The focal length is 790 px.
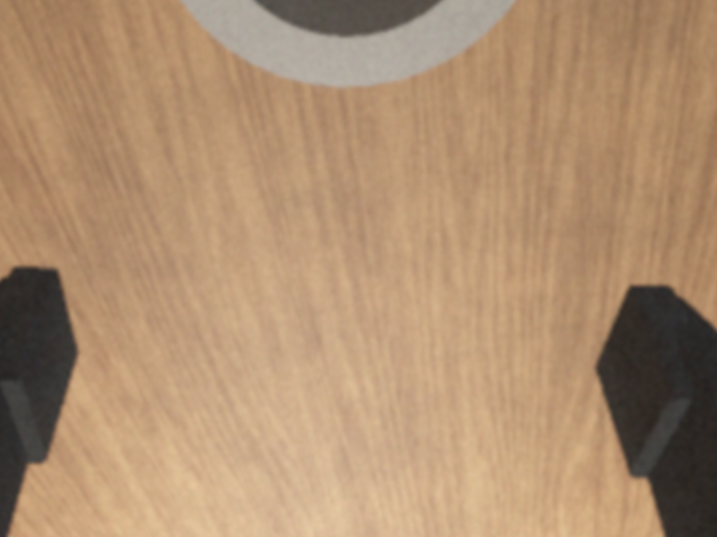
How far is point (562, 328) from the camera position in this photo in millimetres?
407

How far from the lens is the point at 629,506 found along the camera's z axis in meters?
0.533

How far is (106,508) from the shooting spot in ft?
1.715

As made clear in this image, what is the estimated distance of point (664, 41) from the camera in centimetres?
29.3

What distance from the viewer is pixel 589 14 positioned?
11.16 inches

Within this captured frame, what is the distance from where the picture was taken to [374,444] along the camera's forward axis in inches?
18.76
